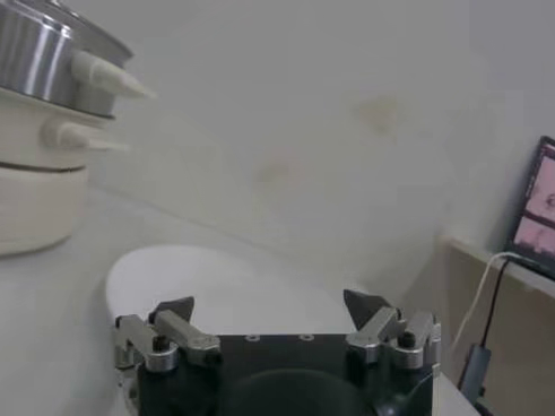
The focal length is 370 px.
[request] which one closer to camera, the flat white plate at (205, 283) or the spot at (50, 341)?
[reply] The spot at (50, 341).
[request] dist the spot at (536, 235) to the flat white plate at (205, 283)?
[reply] ~71.6 centimetres.
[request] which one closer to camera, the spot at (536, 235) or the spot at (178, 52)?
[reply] The spot at (178, 52).
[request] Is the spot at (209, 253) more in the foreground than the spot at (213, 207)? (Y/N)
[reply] Y.
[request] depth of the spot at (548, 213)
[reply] ~80.4 centimetres.
